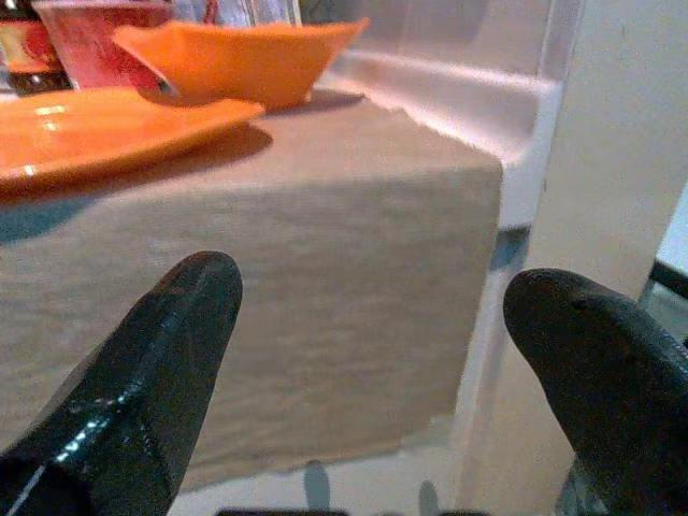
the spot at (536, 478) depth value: 37.6 cm.
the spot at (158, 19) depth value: 43.3 cm.
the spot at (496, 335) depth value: 27.7 cm.
